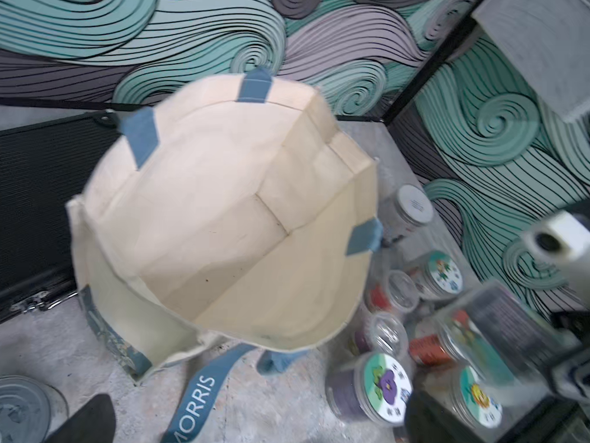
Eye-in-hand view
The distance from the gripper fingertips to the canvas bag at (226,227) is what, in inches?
15.5
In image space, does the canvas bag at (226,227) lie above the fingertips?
yes
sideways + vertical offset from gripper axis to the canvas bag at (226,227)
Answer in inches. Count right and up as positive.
(-2.2, -4.6)
